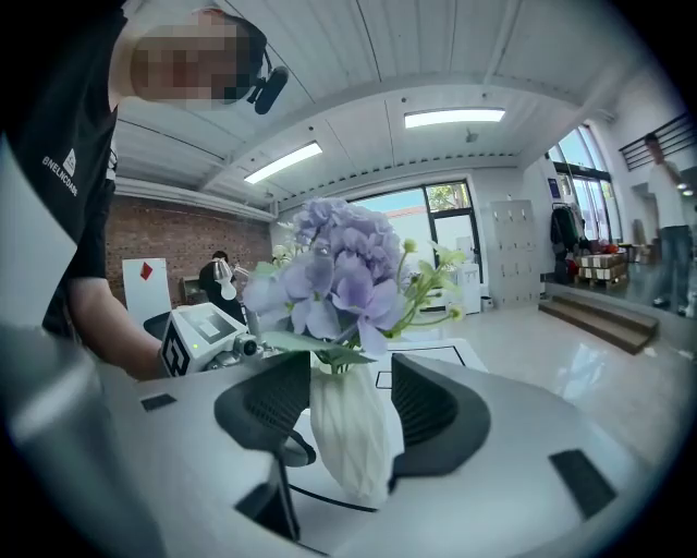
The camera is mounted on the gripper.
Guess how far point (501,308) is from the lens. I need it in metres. Approx. 2.080 metres.
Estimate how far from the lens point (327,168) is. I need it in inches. Approx. 99.7 inches.
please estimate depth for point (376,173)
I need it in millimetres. Approx. 2836 millimetres.
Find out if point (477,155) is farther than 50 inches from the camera Yes.
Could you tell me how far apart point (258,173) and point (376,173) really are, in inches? Approx. 82.2 inches.
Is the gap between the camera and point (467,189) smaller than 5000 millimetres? Yes.
